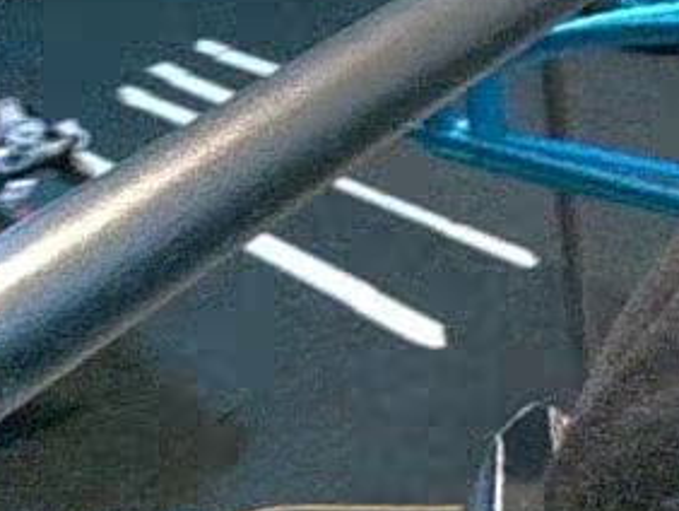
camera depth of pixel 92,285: 0.144 metres
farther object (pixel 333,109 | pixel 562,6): pixel 562,6
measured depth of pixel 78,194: 0.152 metres
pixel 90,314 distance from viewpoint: 0.145 metres
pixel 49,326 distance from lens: 0.141 metres
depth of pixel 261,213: 0.159 metres
